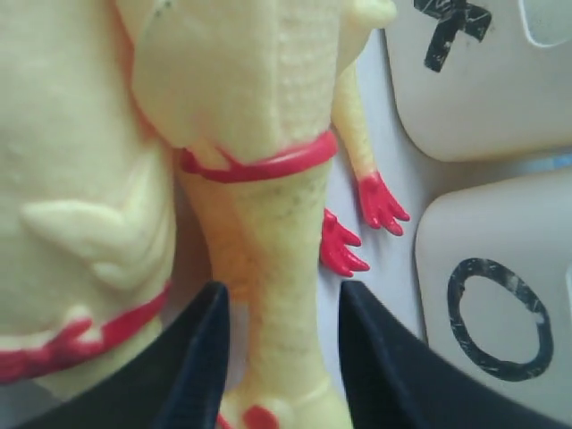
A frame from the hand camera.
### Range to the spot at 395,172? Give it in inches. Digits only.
11.6

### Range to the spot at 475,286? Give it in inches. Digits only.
9.8

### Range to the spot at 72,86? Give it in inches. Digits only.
4.0

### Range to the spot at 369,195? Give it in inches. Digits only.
10.3

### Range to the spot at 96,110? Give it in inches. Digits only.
4.2

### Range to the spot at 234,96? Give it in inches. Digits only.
4.1

